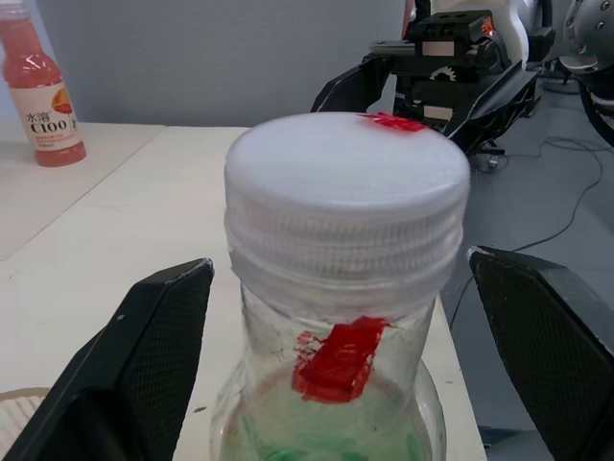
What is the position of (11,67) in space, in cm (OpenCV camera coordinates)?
(-36.6, -20.1, 46.0)

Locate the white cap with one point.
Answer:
(345,182)

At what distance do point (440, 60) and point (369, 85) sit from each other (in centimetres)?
4.3

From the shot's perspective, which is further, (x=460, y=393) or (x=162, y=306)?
(x=460, y=393)

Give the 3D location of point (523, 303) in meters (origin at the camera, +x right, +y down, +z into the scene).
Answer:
(0.044, 0.015, 0.076)

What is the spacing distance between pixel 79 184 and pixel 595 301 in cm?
53.4

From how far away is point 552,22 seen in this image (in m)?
0.256

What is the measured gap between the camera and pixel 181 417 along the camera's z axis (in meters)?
0.075

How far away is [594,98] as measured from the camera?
309 millimetres

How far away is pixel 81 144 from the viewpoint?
1.770 feet

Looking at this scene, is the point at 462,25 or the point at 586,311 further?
the point at 462,25

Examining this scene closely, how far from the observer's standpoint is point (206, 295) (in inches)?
3.39

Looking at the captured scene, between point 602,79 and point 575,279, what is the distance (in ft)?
0.988

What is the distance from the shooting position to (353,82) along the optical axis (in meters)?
0.221

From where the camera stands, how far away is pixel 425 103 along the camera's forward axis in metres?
0.229

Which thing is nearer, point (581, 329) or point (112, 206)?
point (581, 329)

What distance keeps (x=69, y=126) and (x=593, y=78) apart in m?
0.594

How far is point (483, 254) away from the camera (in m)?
0.087
